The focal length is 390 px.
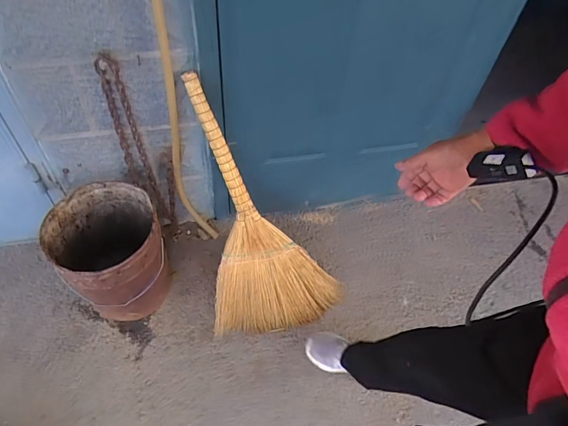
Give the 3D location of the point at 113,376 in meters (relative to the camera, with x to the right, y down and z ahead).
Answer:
(-0.481, 0.459, 1.038)

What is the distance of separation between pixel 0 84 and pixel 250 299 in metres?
0.847

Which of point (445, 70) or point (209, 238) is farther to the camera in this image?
point (209, 238)

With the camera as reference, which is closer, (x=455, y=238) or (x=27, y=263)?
(x=27, y=263)

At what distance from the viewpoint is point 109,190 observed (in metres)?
1.035

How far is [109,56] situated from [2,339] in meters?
0.874

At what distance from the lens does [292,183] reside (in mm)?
1311

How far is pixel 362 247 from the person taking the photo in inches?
54.33

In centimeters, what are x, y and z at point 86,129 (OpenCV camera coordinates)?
(-52.8, -22.2, 98.6)

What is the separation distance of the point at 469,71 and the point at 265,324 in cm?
92.7

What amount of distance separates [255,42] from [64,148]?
0.589 metres

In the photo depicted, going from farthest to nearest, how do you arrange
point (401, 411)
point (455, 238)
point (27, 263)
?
point (455, 238) > point (27, 263) > point (401, 411)

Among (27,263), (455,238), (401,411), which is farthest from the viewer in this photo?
(455,238)

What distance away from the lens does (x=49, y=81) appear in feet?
2.855

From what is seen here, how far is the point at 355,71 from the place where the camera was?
1.104 m

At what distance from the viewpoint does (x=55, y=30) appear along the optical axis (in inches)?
31.16

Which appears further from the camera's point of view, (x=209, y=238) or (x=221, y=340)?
(x=209, y=238)

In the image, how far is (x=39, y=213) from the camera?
3.742 ft

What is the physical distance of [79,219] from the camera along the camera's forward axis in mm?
1046

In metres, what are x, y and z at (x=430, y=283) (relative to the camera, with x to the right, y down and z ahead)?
(0.474, 0.233, 1.321)

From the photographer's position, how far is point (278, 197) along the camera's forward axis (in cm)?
134.7

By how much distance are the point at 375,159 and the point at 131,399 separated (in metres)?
1.040

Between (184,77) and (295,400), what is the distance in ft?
2.958
